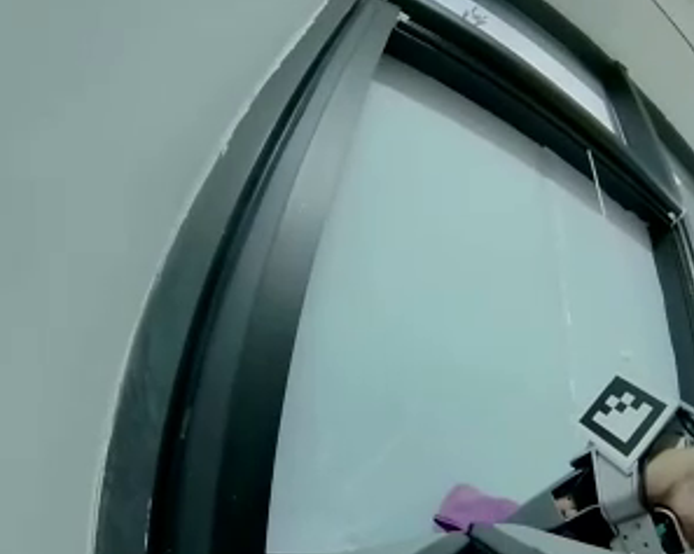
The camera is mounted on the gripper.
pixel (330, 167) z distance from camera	0.311m
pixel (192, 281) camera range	0.226m
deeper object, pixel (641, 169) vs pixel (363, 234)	pixel (641, 169)
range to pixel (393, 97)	0.538m
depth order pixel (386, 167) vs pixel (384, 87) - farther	pixel (384, 87)
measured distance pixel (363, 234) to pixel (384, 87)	0.280m
